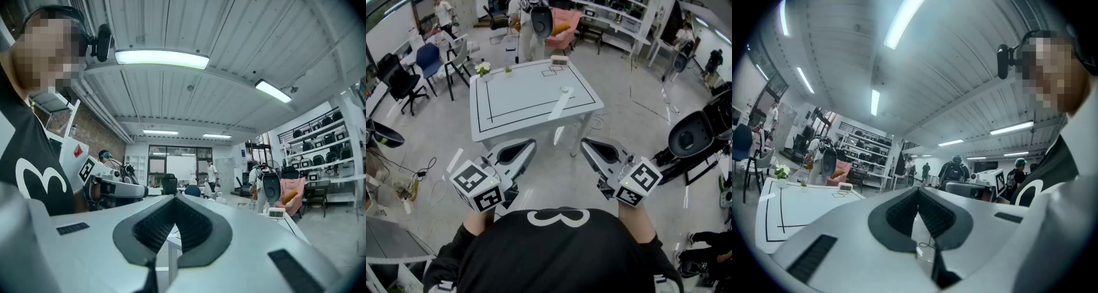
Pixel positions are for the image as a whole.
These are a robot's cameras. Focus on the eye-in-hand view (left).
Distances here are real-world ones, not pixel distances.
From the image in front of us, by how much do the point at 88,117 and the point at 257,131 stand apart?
599.8 centimetres

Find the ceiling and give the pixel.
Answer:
(180, 19)

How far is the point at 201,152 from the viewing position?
511.6cm

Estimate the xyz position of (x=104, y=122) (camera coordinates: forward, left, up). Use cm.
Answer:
(231.8, 224.3, 69.6)

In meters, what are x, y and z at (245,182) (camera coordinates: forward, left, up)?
(4.808, -3.434, -1.970)

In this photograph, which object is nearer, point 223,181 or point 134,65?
point 134,65

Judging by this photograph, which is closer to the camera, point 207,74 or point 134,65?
point 134,65

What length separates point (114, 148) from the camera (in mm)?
3152

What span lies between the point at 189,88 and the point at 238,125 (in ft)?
8.793

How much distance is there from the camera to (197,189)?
8.433ft

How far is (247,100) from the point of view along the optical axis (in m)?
2.226

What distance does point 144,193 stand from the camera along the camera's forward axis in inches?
6.86

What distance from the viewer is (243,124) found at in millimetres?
3554

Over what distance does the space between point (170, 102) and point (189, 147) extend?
9.852 ft

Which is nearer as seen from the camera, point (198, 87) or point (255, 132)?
point (198, 87)

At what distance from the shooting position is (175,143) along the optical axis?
493.2 cm

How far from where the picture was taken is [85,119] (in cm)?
157.0

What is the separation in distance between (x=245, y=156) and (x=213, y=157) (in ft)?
7.415
